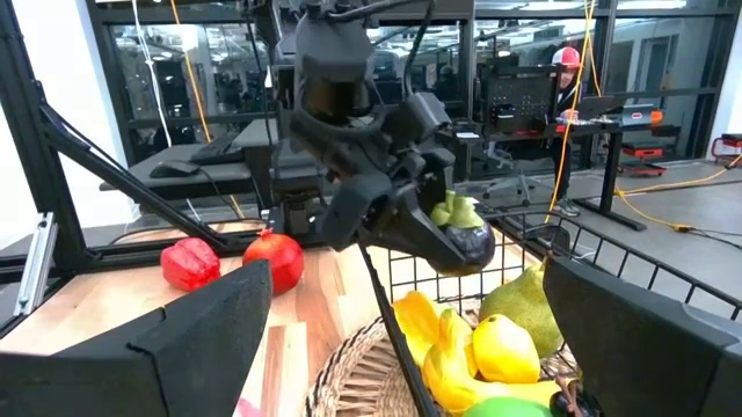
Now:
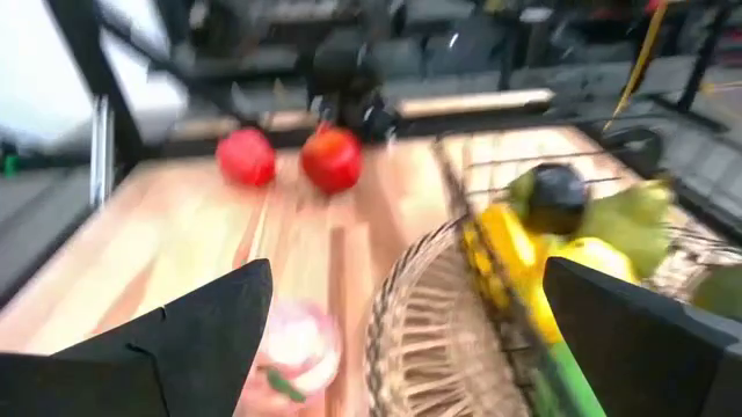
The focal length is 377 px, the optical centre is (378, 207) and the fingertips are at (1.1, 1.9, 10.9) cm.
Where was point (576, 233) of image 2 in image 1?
[489, 311]
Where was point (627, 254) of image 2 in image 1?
[529, 331]
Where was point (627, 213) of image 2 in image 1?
[526, 293]
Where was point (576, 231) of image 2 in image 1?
[488, 310]
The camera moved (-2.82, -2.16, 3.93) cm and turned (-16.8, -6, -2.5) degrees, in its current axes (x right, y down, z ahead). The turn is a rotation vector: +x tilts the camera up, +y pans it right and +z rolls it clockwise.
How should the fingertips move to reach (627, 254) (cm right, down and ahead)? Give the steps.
Same point in image 1: (529, 331)
Lens distortion: small
With the camera's turn undone = (529, 331) rotated by (16.8, 6, 2.5) degrees = (564, 226)
Disparity in x = 564 - 627 = -63 px
Pixels from centre = 564 - 378 = 186 px
Depth = (focal length · move right - pixels from centre · move ahead) / disparity = (377 · (-2.82) - 186 · 3.93) / (-63) = (-1063.14 - 730.98) / (-63) = -1794.12 / (-63) = 28.5 cm
Right of the camera ≈ 19.1 cm
Down from the camera ≈ 3.5 cm
From the fingertips = (right, down, depth) - fingertips = (19.1, 3.5, 28.5) - (1.1, 1.9, 10.9) = (18.0, 1.6, 17.6) cm
Between the fingers? no
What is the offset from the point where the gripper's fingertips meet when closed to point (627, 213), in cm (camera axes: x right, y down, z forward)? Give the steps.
Same point in image 1: (526, 293)
Lens distortion: small
With the camera's turn undone = (526, 293) rotated by (16.8, 6, 2.5) degrees = (568, 190)
Disparity in x = 568 - 627 = -59 px
Pixels from centre = 568 - 378 = 190 px
Depth = (focal length · move right - pixels from centre · move ahead) / disparity = (377 · (-2.82) - 190 · 3.93) / (-59) = (-1063.14 - 746.7) / (-59) = -1809.84 / (-59) = 30.7 cm
Right of the camera ≈ 20.5 cm
Down from the camera ≈ 0.5 cm
From the fingertips = (right, down, depth) - fingertips = (20.5, 0.5, 30.7) - (1.1, 1.9, 10.9) = (19.4, -1.4, 19.8) cm
Between the fingers? no
